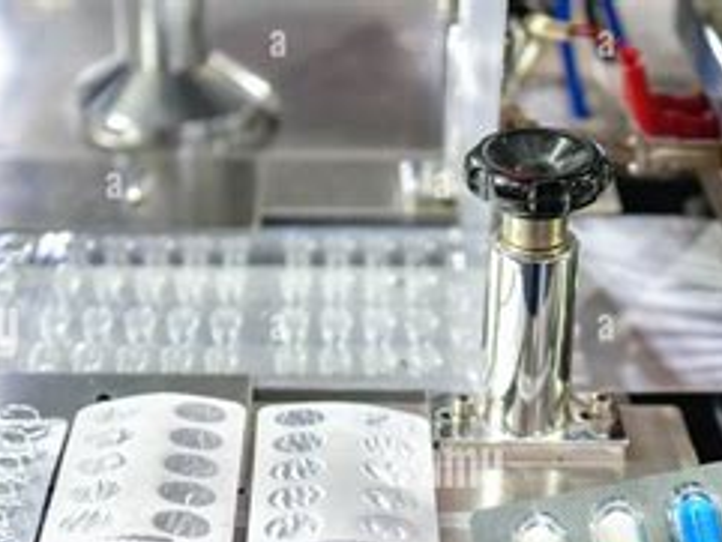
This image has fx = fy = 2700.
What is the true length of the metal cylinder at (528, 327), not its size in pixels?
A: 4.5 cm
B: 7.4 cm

B

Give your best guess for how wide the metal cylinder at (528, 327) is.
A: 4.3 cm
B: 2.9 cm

B

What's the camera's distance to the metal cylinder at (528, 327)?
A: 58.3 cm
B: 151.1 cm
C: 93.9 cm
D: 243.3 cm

C

